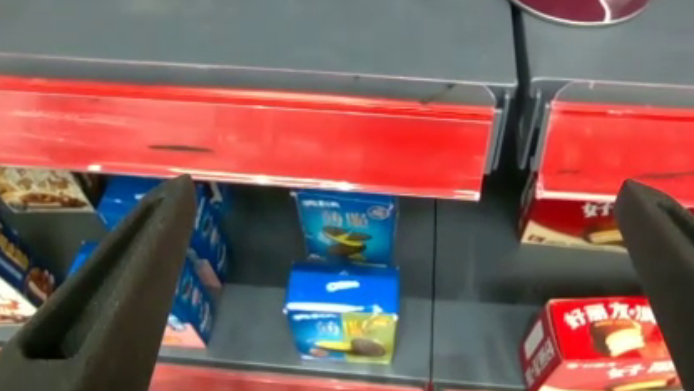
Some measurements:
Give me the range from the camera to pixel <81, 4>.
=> 25.2cm
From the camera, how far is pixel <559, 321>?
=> 47.1cm
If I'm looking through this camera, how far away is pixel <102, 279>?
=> 9.2cm
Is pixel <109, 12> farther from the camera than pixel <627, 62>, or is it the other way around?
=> Pixel <109, 12>
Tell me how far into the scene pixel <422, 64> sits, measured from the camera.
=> 22.0cm
